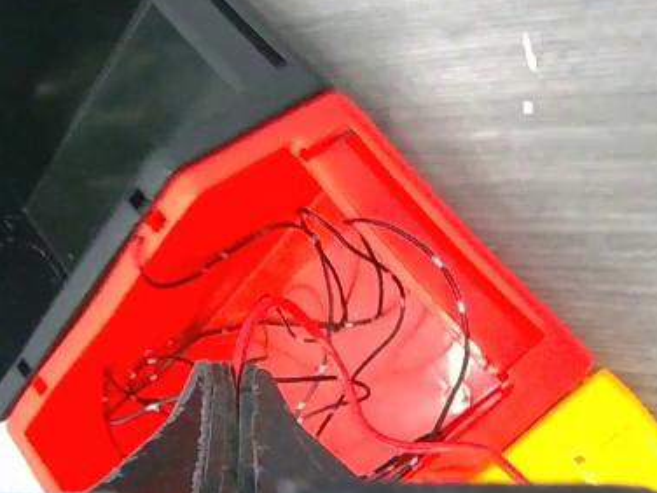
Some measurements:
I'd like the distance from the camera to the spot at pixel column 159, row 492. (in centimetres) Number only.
7.5
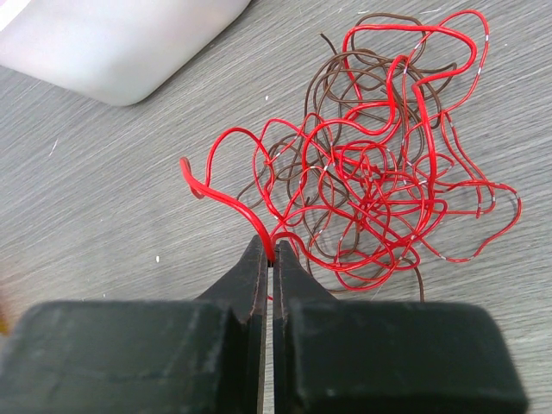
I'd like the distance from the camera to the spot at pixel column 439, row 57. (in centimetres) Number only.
21.8
